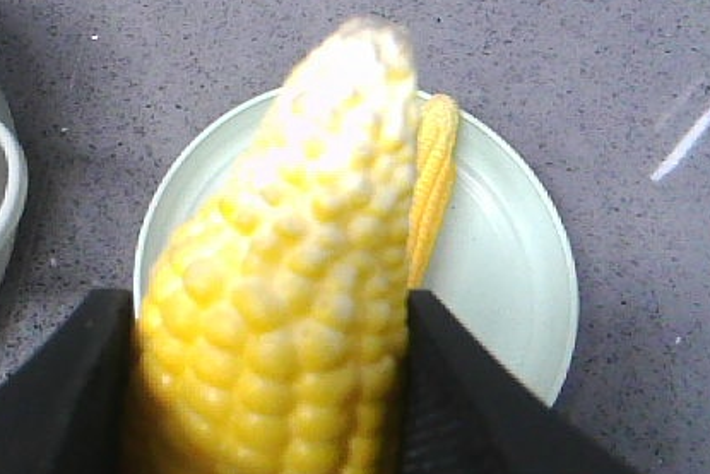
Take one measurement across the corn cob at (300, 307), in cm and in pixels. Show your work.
Physical size ≈ 3.3 cm
Opposite edges: (149, 287), (403, 321)
Apparent size = sqrt((403 - 149)^2 + (321 - 287)^2) = 256 px
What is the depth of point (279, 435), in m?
0.098
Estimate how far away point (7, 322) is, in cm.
39.3
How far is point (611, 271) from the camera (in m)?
0.390
